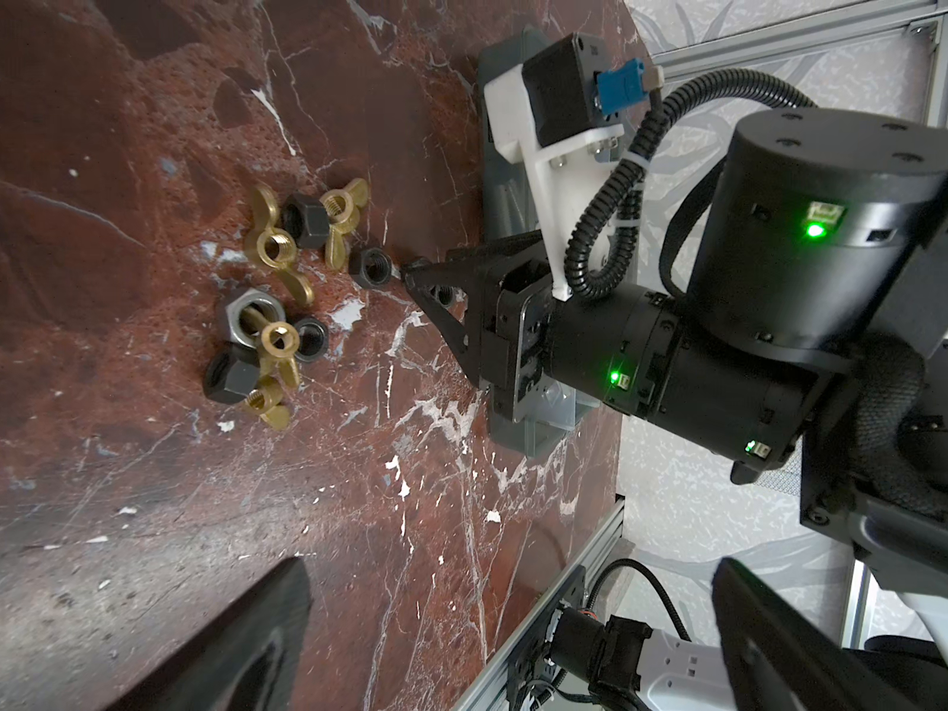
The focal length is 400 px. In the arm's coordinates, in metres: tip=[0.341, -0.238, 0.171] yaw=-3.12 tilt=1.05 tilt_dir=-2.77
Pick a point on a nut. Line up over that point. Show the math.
Nut: pixel (234, 366)
Spot straight below the gripper: (210, 444)
Error right in the picture ≈ 0.004 m
Error up in the picture ≈ 0.034 m
Picture right, in the arm's axes = (cos(yaw), sin(yaw)) = (cos(-3.12), sin(-3.12)) = (-1.000, -0.022)
Picture up, in the arm's axes = (-sin(yaw), cos(yaw)) = (0.022, -1.000)
Move = error right * picture right + error up * picture up = 0.004 * (-1.000, -0.022) + 0.034 * (0.022, -1.000) = (-0.003, -0.034) m
Target = tip + move = (0.341, -0.238) + (-0.003, -0.034) = (0.338, -0.272) m
Length of the move = sqrt((-0.003)^2 + (-0.034)^2) = 0.034 m
Lined up before the move (within 0.02 m)? 0.034 >= 0.02, so no
